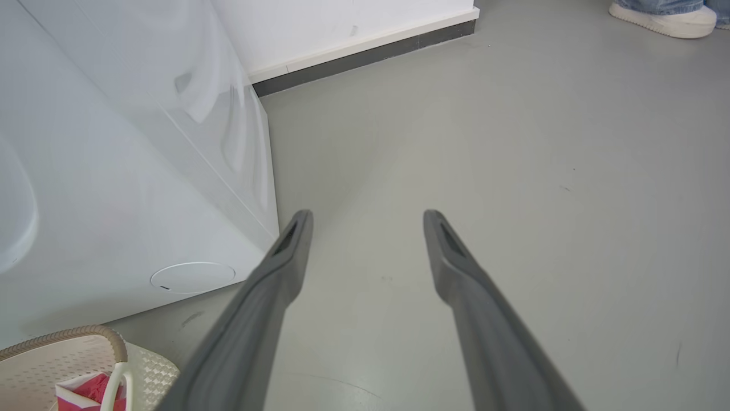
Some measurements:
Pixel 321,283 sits 49.0 cm from the camera.
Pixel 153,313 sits 49.4 cm from the camera.
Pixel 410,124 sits 68.3 cm from the camera.
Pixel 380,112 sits 72.5 cm from the camera.
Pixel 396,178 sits 59.6 cm from the camera.
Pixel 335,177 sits 62.5 cm from the camera.
